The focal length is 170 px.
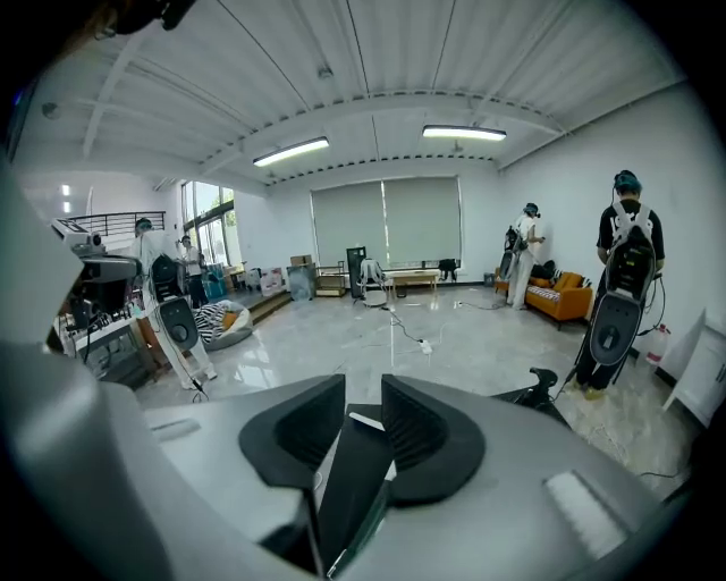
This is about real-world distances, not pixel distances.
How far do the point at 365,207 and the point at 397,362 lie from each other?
3639 mm

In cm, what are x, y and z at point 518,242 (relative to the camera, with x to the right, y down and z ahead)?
(244.4, -76.9, 205.9)

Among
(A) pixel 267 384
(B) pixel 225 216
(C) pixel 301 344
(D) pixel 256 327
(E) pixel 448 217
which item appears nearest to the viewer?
(A) pixel 267 384

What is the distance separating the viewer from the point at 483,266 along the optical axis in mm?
3784

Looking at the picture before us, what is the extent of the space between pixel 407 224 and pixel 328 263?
226.7cm

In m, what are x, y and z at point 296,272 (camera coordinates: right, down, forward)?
(-1.547, -0.454, 3.959)

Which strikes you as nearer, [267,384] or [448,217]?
[267,384]

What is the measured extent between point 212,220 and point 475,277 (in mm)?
8810

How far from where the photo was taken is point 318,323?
8.939ft

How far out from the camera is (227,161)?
1.953m

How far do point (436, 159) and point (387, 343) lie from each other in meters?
4.165

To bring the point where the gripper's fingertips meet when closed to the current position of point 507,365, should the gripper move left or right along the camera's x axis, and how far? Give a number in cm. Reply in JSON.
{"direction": "right", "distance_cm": 141.6}

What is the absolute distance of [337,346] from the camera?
2043 millimetres

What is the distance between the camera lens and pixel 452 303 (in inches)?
117.00

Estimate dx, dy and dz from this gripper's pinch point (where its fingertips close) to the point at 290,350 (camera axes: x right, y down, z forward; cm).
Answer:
(-88.3, 68.5, 192.4)

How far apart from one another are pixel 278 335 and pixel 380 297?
195.5 cm

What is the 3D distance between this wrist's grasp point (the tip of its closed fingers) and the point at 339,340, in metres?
2.154

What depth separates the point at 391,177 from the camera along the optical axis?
3.565 metres

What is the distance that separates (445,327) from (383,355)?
39.64 inches

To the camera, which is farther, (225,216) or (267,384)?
(225,216)

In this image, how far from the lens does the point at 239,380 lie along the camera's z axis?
1.467m

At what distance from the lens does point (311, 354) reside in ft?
6.293

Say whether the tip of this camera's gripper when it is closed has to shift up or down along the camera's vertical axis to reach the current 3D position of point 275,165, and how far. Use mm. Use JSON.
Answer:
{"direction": "up", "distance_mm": 2697}

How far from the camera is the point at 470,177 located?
3235 millimetres

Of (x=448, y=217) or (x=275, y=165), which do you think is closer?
(x=275, y=165)

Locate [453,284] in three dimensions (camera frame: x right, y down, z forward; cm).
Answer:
(232.7, -19.2, 404.9)

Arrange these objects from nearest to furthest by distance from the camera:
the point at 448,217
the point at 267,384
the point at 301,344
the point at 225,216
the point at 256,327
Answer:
the point at 267,384 < the point at 301,344 < the point at 256,327 < the point at 448,217 < the point at 225,216
